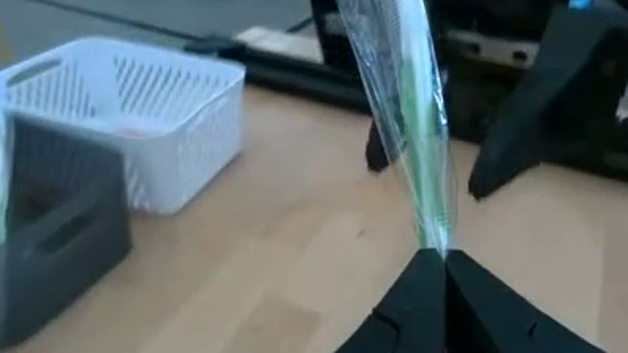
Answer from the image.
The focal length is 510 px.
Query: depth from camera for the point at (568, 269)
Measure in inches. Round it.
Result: The point at (568, 269) sits about 16 in away.
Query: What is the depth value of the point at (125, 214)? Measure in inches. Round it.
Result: 16 in or so.
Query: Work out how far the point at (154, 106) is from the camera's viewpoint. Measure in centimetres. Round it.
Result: Depth: 58 cm.
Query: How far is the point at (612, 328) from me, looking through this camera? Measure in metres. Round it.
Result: Roughly 0.35 m.
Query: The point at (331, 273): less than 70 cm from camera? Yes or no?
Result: Yes
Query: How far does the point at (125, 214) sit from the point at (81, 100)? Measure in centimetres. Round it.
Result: 21 cm
